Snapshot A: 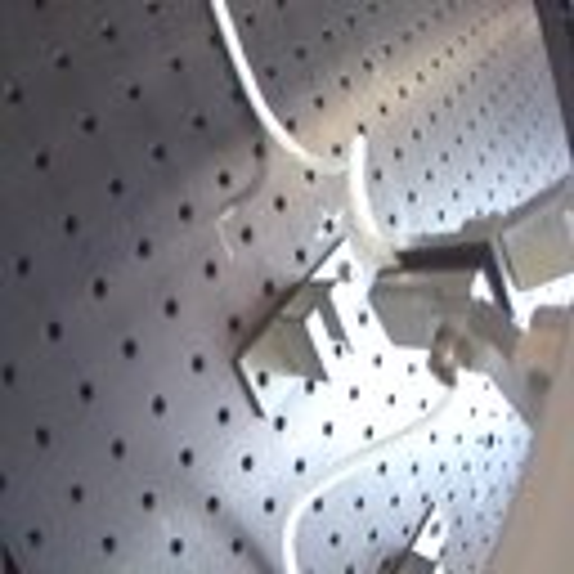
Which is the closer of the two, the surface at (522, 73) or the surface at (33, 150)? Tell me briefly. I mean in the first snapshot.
The nearer one is the surface at (33, 150).
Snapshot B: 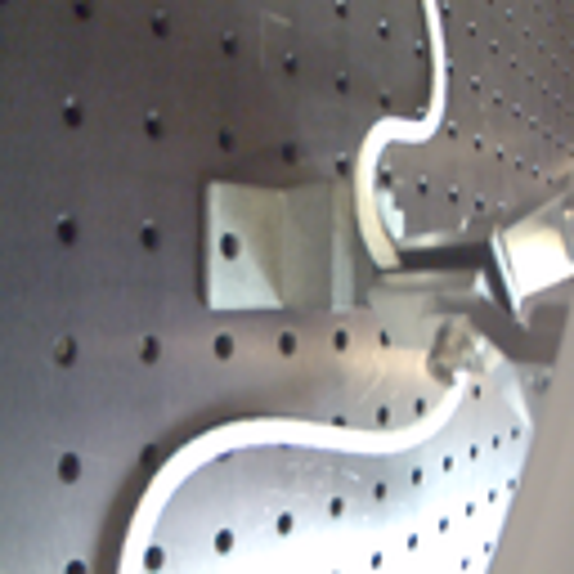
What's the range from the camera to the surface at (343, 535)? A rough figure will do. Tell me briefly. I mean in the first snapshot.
It's about 11 in away.
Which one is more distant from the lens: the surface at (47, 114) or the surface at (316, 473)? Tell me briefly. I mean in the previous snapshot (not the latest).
The surface at (316, 473) is deeper.
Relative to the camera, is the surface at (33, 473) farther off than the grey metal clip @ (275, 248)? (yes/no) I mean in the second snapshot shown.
No
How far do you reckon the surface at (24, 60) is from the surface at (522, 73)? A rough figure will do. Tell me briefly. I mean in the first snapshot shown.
That's roughly 18 in.
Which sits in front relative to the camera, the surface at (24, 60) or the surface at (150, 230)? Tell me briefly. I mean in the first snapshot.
The surface at (24, 60) is closer to the camera.
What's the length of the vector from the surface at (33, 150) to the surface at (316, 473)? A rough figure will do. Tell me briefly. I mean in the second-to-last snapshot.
They're about 8 in apart.
